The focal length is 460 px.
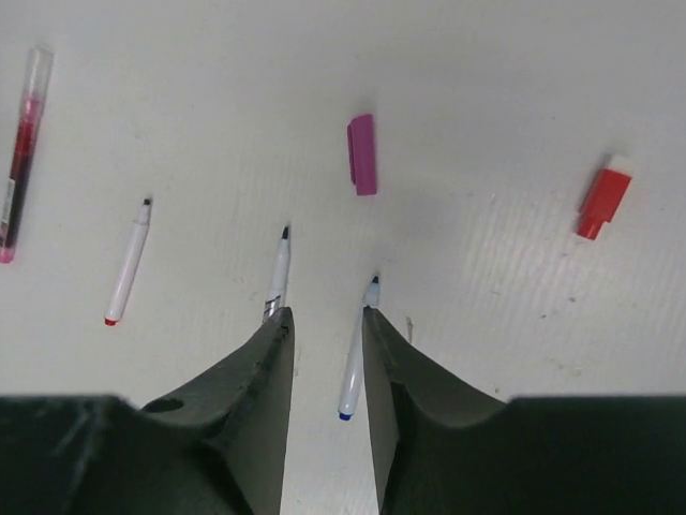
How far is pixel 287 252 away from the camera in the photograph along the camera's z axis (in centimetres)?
26.8

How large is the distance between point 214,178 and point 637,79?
22.4 centimetres

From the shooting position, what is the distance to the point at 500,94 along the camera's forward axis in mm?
234

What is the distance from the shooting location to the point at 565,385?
0.247 m

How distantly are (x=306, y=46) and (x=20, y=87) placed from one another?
19.1 cm

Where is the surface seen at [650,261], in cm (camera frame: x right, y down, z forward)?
(15.2, 0.2, 23.1)

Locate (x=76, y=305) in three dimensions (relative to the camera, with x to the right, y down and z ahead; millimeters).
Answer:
(-179, 32, 305)

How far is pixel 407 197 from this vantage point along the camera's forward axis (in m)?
0.251

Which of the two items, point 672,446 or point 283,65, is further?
point 283,65

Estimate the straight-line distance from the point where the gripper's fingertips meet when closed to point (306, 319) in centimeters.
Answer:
12.6

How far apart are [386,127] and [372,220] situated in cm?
5.0

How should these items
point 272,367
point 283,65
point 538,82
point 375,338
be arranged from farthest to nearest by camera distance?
point 283,65 → point 538,82 → point 375,338 → point 272,367

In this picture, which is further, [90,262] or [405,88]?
[90,262]

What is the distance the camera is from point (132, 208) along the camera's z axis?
286mm

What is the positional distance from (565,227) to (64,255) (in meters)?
0.305

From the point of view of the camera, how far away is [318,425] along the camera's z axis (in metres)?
0.280

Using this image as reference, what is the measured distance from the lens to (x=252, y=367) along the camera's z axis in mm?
93

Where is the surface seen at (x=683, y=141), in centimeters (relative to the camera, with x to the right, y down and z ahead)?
(16.1, -5.5, 22.1)

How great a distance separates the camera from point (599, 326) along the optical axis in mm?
240

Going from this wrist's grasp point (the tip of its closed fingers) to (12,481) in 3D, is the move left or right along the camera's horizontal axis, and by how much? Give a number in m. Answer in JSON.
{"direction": "left", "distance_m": 0.018}

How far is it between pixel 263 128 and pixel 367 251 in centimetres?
9.1

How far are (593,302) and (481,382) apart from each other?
0.072 metres

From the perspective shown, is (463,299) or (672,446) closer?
(672,446)

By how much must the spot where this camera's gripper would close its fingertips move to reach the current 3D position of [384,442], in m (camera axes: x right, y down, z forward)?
(0.012, 0.017, -0.060)

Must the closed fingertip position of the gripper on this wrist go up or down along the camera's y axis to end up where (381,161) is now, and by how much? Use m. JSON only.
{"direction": "up", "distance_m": 0.071}

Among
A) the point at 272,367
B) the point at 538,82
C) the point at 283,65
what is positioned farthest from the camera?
the point at 283,65

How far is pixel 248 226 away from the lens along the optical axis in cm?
27.2
